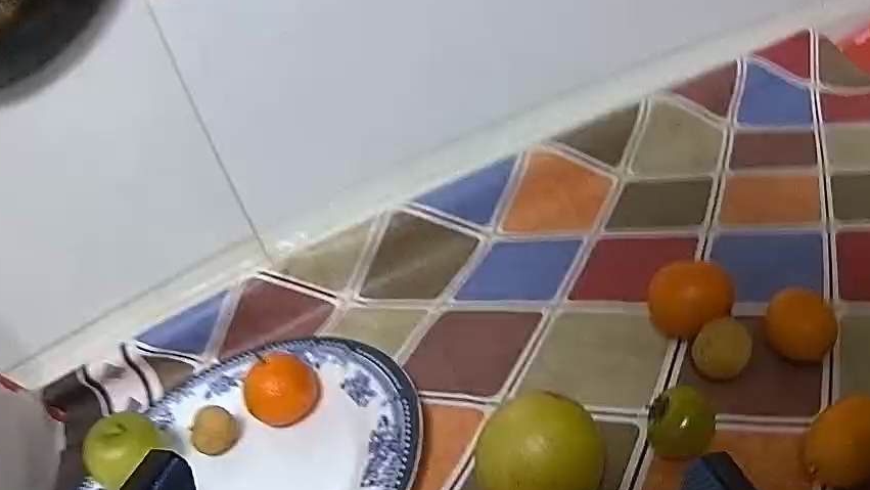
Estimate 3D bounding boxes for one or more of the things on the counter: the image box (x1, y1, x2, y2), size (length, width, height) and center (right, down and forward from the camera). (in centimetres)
- small green fruit: [691, 317, 752, 381], [2.6, 1.7, 2.2], [12.6, 4.8, 25.1] cm

